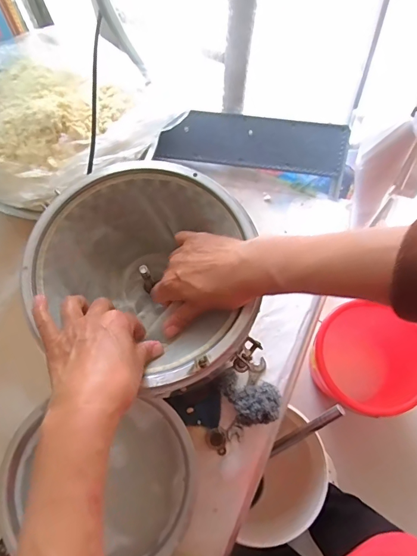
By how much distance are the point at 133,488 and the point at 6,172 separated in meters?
0.572

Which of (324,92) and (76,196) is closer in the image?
(76,196)

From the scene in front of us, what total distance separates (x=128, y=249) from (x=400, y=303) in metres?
0.297

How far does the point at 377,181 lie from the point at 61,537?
29.07 inches

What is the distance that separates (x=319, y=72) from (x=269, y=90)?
0.138 metres

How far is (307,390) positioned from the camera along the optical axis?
1.245 metres

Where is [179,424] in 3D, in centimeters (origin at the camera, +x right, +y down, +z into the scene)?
(-4.9, 24.7, 68.0)

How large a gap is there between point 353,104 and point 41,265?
2.261 feet

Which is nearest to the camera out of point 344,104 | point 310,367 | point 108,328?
point 108,328

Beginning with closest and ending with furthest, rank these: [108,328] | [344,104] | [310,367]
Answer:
1. [108,328]
2. [344,104]
3. [310,367]

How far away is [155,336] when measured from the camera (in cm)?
42.1

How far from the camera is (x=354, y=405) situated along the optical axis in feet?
3.355

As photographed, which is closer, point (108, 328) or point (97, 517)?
point (97, 517)

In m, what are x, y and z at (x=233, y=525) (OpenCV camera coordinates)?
(0.044, 0.430, 0.699)

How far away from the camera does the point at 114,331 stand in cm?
33.3

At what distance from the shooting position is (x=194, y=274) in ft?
1.226

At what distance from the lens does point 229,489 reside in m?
0.720

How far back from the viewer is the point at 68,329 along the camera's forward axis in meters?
0.348

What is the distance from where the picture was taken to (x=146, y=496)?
67.5 cm

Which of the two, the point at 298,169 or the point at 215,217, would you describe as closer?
the point at 215,217

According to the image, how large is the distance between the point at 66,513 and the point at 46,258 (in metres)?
0.243

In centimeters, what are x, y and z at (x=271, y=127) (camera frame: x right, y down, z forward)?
(13.6, -32.4, 86.5)

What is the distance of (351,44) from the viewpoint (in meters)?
0.720
